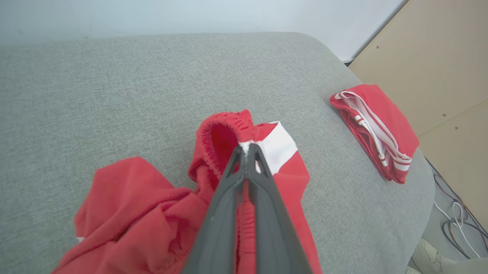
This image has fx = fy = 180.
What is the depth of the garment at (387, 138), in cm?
28.8
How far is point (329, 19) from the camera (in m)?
0.678
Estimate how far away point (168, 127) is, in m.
0.187
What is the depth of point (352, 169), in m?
0.261
